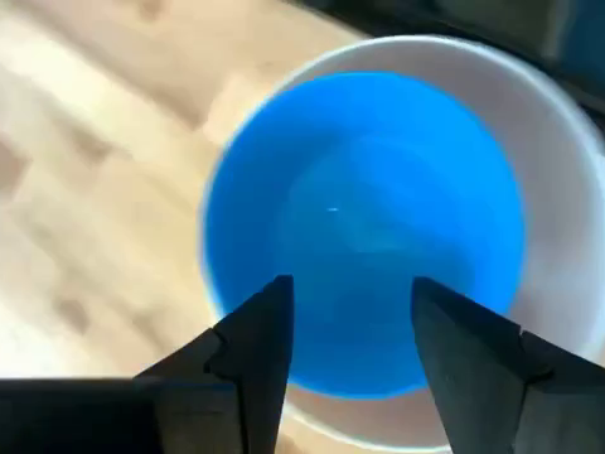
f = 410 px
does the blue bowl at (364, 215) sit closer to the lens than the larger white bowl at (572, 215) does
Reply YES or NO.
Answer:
NO.
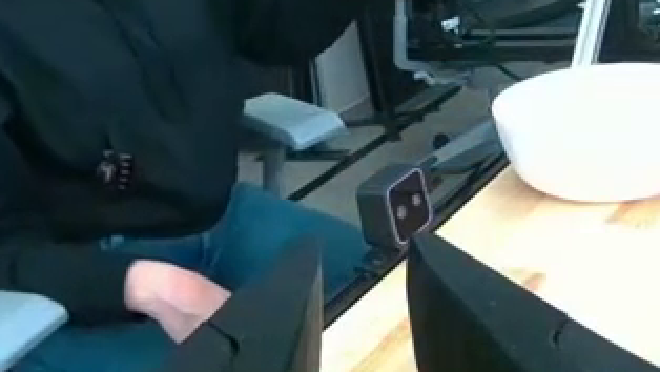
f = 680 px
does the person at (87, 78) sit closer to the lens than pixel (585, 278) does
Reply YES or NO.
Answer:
NO.
